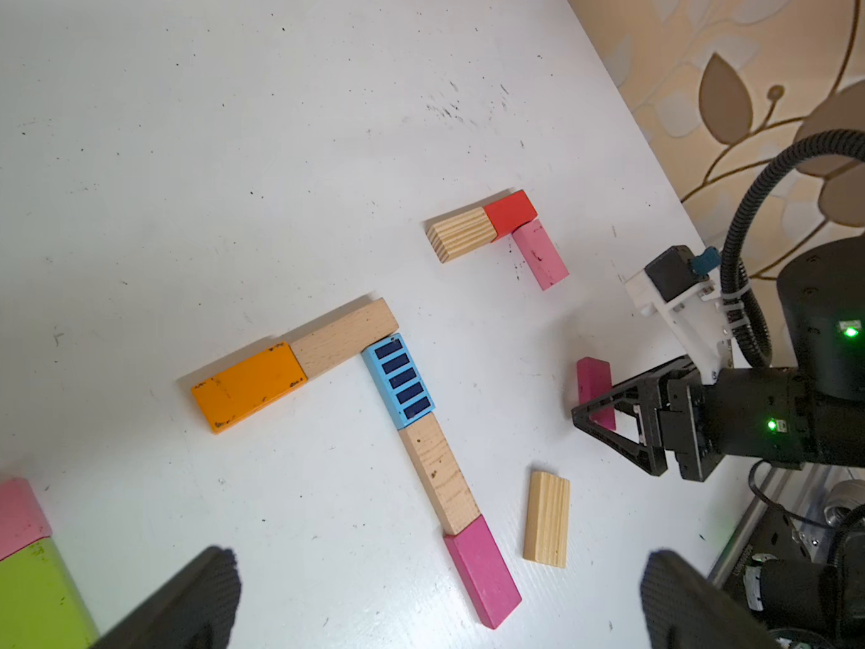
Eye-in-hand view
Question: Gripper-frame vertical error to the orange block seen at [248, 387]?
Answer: It's 2.0 inches down.

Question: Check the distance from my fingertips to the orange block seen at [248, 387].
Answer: Around 7.5 inches, I'd say.

